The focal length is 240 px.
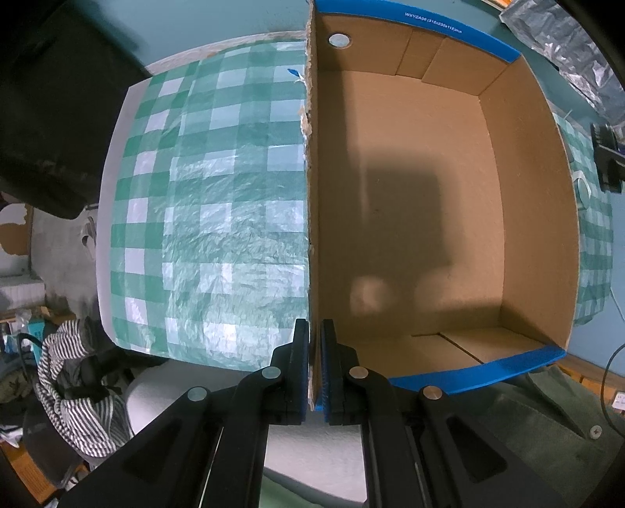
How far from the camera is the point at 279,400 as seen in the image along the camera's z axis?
0.229 ft

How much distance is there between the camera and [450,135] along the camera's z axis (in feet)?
0.68

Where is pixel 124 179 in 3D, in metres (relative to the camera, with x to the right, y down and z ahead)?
(-0.236, -0.104, 0.220)

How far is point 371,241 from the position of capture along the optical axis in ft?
0.70

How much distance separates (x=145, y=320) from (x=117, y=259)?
84 millimetres

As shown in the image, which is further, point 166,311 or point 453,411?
point 166,311

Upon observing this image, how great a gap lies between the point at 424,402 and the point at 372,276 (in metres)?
0.16

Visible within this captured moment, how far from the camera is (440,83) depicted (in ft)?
0.65

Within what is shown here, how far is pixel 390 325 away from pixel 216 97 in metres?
0.32

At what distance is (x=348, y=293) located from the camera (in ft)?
0.70

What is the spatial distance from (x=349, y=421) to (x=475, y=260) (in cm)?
22.4

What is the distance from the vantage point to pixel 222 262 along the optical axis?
0.22 meters

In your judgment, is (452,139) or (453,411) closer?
(453,411)

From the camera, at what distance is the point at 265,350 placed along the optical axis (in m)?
0.22

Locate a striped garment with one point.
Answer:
(97,424)

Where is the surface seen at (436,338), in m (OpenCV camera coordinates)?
(0.120, 0.073, 0.198)

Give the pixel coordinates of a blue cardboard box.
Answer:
(527, 359)

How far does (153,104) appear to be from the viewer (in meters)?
0.22

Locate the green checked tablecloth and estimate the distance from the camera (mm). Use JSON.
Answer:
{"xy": [219, 204], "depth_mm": 218}

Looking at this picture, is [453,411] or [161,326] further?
[161,326]
